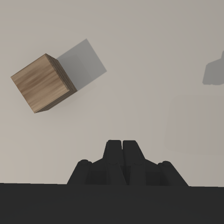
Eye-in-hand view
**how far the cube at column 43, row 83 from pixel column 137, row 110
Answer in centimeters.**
11.8 cm

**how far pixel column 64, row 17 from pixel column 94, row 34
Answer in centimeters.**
4.3 cm

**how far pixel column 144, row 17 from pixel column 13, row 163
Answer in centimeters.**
25.4 cm

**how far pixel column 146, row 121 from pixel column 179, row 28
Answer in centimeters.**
12.2 cm

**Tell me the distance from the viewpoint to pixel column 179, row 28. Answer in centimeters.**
24.6 cm

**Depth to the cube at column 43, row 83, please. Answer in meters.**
0.211 m

